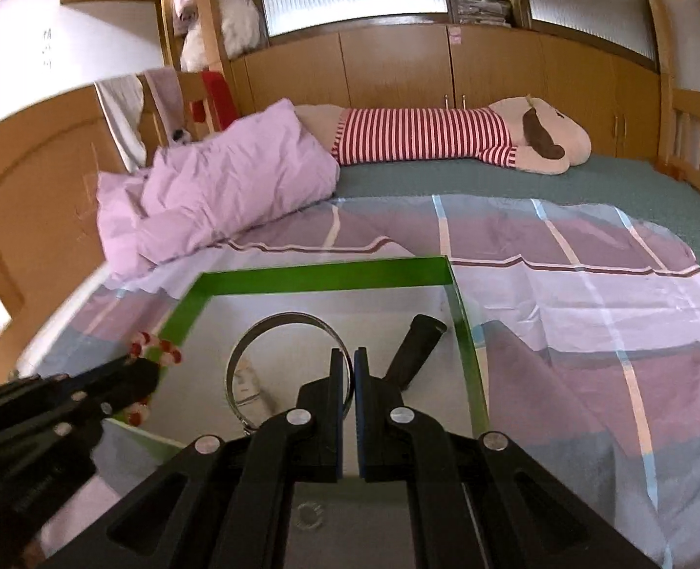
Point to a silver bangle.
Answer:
[257, 339]

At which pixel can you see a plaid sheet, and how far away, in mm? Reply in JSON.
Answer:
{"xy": [575, 305], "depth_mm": 285}

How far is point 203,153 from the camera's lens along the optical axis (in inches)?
22.13

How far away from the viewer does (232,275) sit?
0.317 metres

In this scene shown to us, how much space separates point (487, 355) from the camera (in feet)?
0.832

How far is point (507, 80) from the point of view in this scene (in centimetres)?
78.4

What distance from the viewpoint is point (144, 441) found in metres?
0.166

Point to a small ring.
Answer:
(308, 515)

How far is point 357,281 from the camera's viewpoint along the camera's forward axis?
0.306m

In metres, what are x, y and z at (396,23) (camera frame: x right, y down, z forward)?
(0.165, -0.922, 0.758)

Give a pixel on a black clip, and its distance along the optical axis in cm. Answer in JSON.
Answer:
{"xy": [416, 346], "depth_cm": 25.9}

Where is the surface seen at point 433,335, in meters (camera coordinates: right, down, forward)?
(0.076, 0.046, 0.264)

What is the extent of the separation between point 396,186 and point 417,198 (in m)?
0.093

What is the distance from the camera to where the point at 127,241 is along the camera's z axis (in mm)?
457

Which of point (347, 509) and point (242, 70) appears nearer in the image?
point (347, 509)

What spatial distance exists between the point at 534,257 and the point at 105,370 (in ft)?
1.528

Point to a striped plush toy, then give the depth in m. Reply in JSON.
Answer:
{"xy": [443, 129], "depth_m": 0.761}

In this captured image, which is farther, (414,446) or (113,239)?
(113,239)

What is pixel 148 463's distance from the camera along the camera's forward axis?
202 mm

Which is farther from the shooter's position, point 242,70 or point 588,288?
point 242,70

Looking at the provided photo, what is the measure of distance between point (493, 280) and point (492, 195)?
305mm
